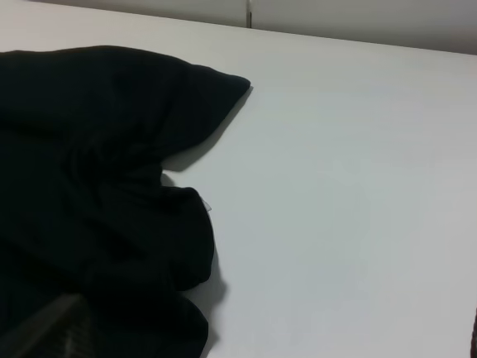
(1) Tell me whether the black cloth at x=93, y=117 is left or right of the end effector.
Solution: Left.
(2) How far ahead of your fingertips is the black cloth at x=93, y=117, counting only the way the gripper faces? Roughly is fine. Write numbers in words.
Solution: Fifteen inches.
